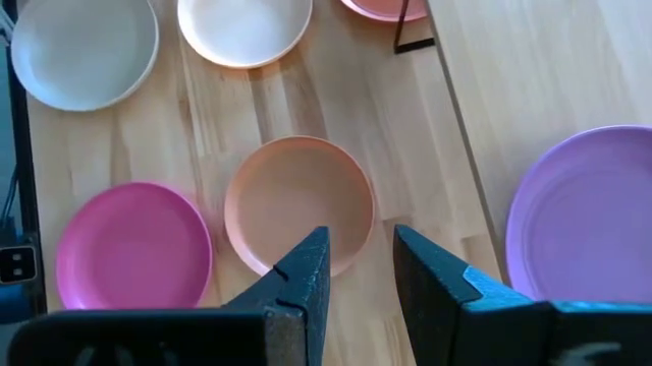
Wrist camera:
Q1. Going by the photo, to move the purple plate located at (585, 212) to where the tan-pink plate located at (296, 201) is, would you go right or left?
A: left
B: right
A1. A: left

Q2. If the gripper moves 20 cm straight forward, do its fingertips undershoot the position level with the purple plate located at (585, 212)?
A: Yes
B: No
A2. B: No

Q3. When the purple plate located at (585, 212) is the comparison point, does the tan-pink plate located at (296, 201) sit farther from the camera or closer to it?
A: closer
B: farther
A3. B: farther

